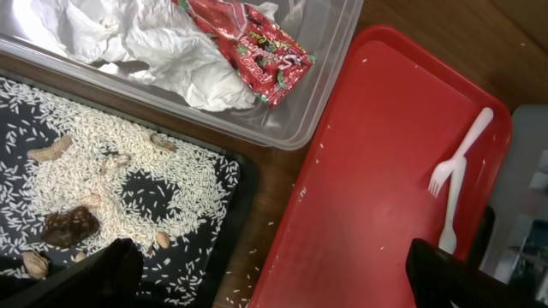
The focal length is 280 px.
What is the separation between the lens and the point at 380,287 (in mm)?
378

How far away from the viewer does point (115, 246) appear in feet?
0.273

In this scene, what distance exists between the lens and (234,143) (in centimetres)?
29.6

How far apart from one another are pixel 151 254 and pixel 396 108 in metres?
0.332

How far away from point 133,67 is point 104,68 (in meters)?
0.024

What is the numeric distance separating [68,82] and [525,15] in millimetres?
600

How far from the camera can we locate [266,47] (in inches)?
9.19

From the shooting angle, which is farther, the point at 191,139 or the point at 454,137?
the point at 454,137

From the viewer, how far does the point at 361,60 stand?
0.331 meters

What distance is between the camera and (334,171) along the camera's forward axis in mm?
336

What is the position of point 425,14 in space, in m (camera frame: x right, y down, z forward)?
(0.194, -0.182, 0.355)

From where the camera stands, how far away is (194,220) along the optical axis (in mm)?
290

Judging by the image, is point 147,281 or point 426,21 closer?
point 147,281

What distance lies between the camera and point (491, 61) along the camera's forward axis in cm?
40.0

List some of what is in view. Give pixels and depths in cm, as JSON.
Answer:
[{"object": "red-and-white wrapper", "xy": [256, 43], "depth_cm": 23.4}, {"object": "crumpled tissue", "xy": [146, 34], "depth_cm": 21.3}]

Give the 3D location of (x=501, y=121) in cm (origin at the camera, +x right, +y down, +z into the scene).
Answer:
(33.6, -4.9, 40.6)

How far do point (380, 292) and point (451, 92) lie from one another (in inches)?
11.49

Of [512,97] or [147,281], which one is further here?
[512,97]
